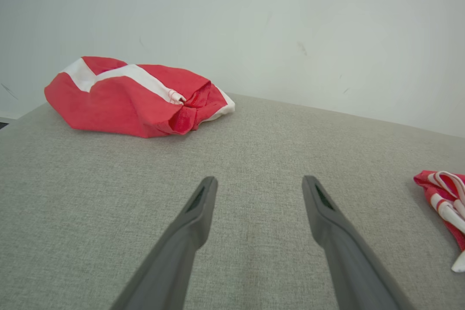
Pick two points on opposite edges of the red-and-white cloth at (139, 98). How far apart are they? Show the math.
True span: about 24.7 cm
Endpoints: (46, 87), (233, 111)
Apparent span = sqrt((233 - 46)^2 + (111 - 87)^2) = 189 px
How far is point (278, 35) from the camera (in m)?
0.540
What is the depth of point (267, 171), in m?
0.231
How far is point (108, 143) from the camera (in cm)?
23.0
